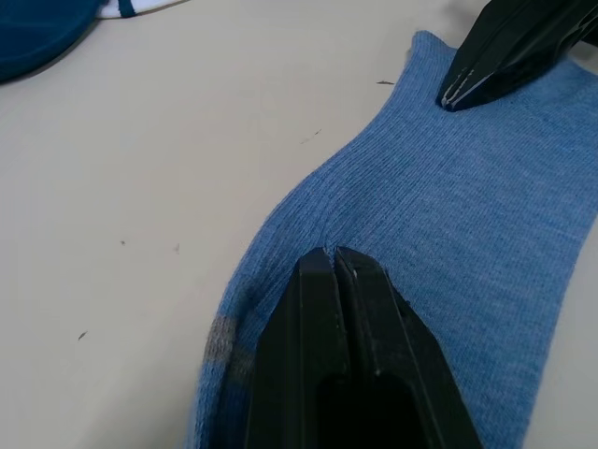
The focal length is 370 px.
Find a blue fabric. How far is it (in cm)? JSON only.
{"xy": [474, 201], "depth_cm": 11.1}
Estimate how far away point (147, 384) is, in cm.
8.5
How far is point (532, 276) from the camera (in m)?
0.097
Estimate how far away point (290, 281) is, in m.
0.077
